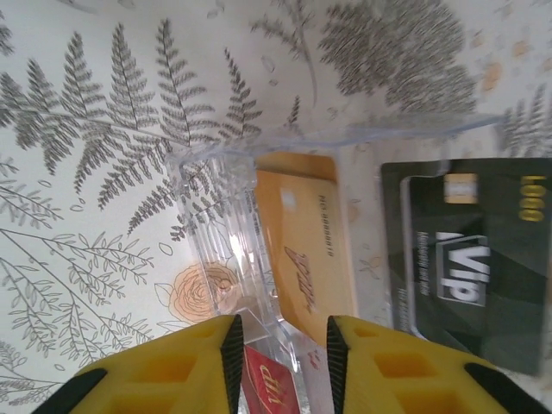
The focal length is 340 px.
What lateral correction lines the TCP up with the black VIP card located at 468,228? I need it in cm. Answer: Probably 6.7 cm to the right.
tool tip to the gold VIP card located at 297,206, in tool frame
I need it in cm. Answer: 0.6 cm to the right, 1.4 cm up and 5.1 cm forward in the gripper frame.
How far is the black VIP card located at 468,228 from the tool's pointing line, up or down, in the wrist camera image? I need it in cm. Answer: Looks like 1.2 cm up.
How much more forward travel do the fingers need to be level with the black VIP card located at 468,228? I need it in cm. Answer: 3.7 cm or so.
